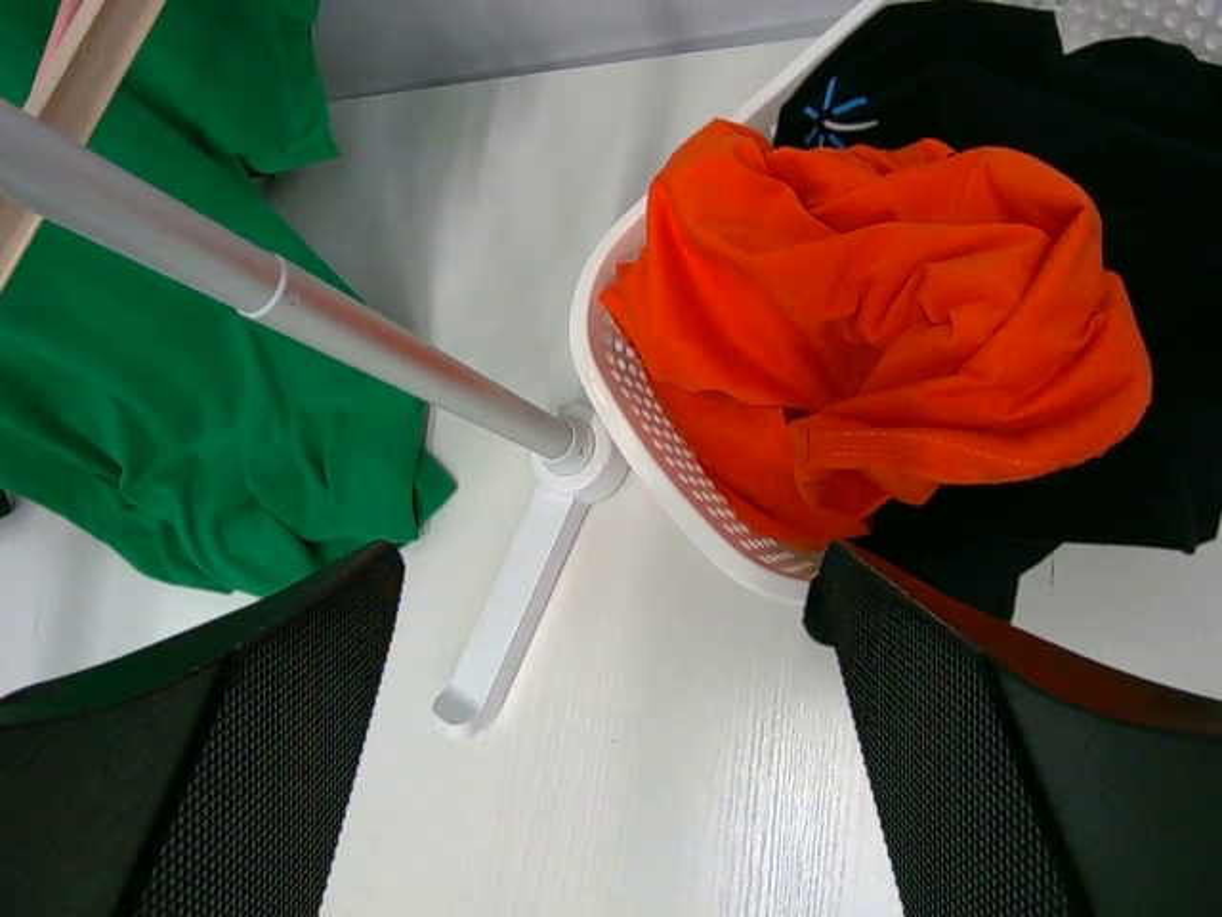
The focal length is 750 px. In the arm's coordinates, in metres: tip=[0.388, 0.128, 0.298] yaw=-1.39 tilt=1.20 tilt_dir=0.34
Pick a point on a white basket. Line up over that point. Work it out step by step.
White basket: pixel (655, 449)
Spot straight below the gripper: (817, 630)
Error right in the image: about -0.061 m
Error up in the image: about 0.084 m
Image right, in the arm's axes = (cos(yaw), sin(yaw)) = (cos(-1.39), sin(-1.39)) = (0.180, -0.984)
Image up, in the arm's axes = (-sin(yaw), cos(yaw)) = (0.984, 0.180)
Move = error right * image right + error up * image up = -0.061 * (0.180, -0.984) + 0.084 * (0.984, 0.180) = (0.072, 0.075) m
Target = tip + move = (0.388, 0.128) + (0.072, 0.075) = (0.460, 0.203) m
Length of the move = sqrt(0.072^2 + 0.075^2) = 0.104 m
Lined up before the move (within 0.02 m)? 0.104 >= 0.02, so no
